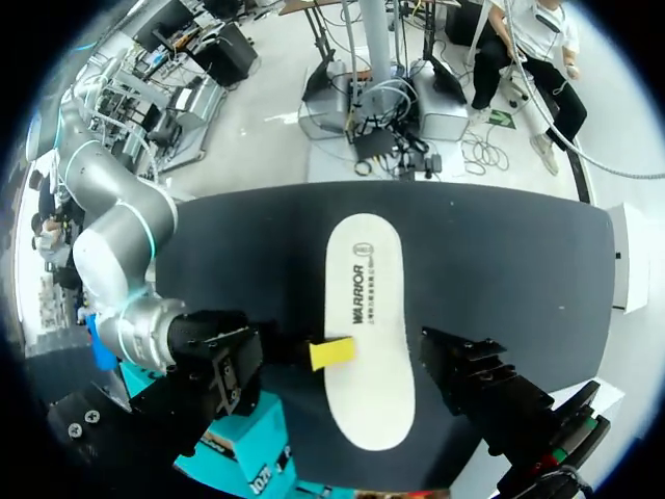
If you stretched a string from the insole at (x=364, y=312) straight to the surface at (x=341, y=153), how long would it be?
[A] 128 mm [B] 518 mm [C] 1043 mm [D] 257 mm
C
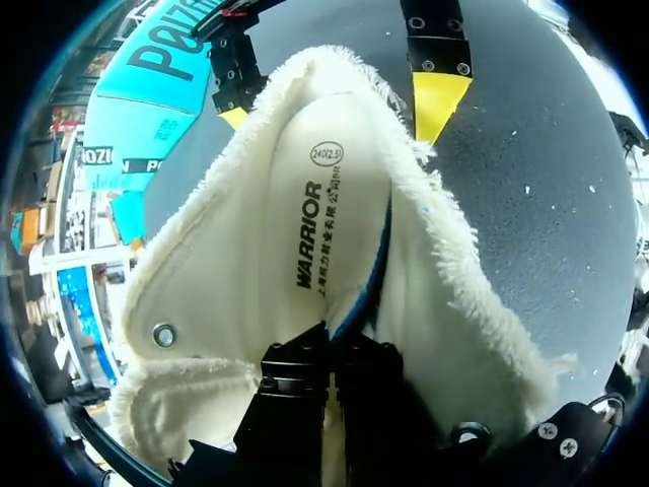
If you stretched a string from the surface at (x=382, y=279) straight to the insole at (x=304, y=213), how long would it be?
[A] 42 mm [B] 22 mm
A
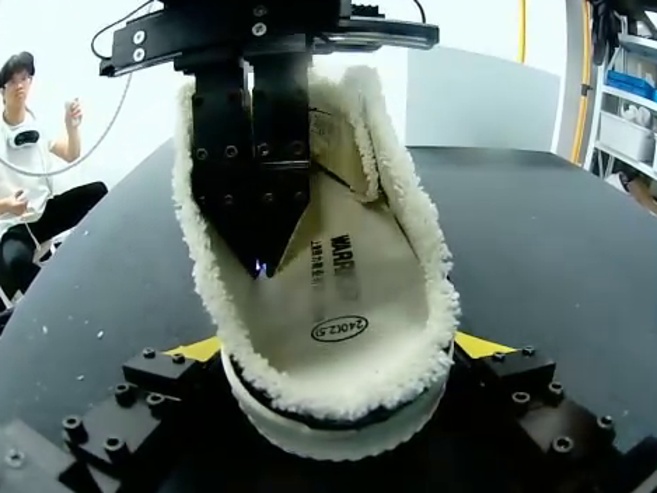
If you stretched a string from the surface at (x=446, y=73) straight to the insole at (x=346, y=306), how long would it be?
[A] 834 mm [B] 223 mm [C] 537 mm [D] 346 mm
D
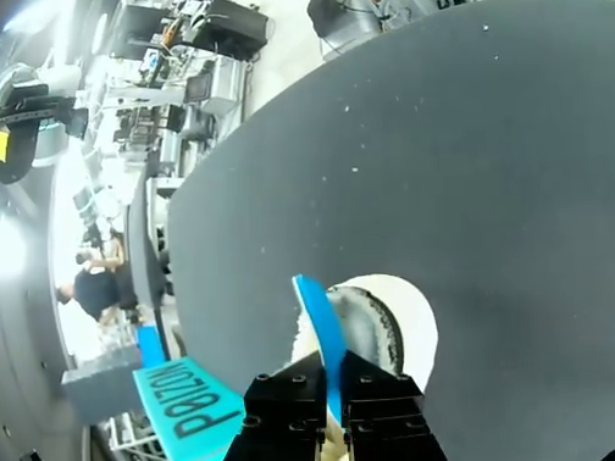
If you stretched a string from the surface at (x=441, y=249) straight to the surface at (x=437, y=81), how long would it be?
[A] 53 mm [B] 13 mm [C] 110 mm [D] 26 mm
C
